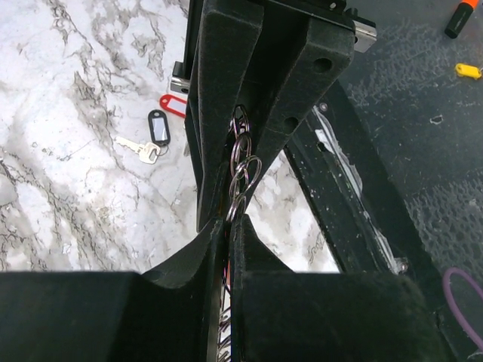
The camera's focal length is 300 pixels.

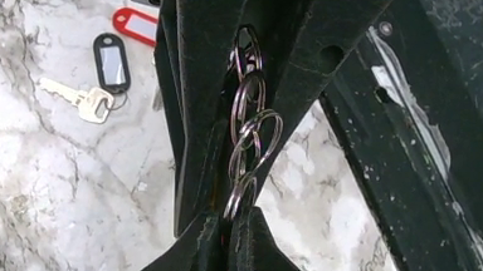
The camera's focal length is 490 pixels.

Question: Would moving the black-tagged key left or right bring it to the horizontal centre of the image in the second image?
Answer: right

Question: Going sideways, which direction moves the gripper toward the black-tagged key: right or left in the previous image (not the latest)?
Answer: left

